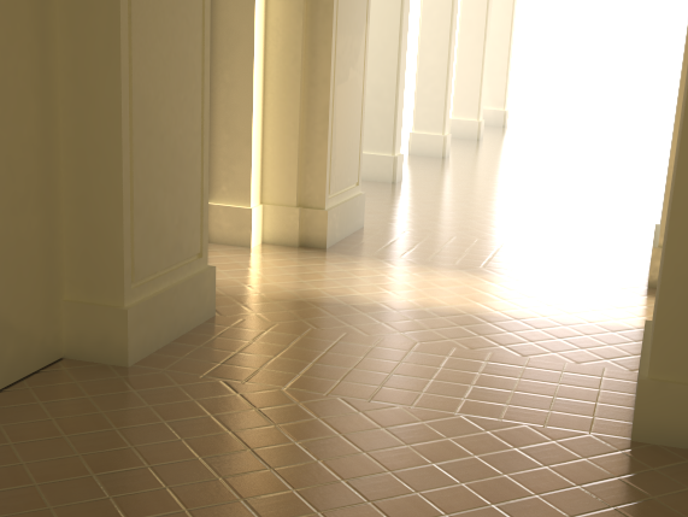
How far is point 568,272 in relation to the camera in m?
11.2

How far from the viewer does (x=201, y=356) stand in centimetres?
786

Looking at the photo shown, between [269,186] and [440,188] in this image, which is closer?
[269,186]

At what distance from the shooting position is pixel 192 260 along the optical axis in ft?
28.0

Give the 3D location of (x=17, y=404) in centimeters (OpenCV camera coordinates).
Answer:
(-204, 92, 674)

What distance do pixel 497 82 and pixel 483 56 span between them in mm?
3874

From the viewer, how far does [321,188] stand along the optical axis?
11.7 meters

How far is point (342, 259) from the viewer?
443 inches

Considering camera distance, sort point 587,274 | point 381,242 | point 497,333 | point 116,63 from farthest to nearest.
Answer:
point 381,242 → point 587,274 → point 497,333 → point 116,63

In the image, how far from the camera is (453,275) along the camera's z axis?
35.5ft

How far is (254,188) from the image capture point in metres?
11.6

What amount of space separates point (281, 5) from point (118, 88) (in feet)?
14.7

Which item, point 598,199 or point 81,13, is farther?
point 598,199

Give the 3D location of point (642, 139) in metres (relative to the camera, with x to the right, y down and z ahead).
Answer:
(7.65, -3.05, 26.81)

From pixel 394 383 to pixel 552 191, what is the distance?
10240mm

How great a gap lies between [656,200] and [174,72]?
1077cm

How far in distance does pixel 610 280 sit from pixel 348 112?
3526 millimetres

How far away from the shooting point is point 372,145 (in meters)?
16.8

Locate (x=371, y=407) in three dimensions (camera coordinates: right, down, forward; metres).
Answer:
(0.18, 0.99, 6.95)

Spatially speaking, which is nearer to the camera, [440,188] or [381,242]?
[381,242]

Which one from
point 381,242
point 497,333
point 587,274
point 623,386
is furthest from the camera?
point 381,242

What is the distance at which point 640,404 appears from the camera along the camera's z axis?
6.50m

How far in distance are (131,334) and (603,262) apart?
20.4 feet
